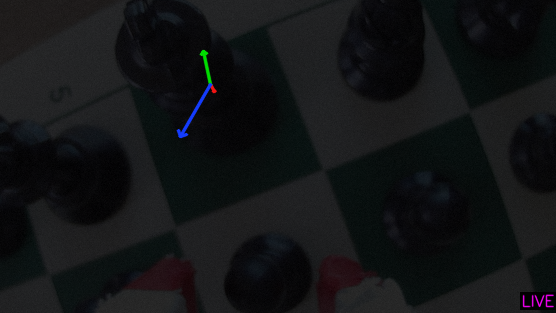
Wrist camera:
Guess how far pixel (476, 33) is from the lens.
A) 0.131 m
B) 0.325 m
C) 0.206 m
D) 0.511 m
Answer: A
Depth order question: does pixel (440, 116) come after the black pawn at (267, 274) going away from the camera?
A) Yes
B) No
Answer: A
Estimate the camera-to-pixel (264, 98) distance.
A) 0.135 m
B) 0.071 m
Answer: A
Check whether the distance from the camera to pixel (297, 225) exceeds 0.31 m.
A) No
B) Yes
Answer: A
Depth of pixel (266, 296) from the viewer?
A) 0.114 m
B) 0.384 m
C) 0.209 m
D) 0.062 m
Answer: A
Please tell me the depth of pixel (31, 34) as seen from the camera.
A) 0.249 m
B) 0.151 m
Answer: B
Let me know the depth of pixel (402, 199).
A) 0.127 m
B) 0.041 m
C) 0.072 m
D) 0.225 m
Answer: A
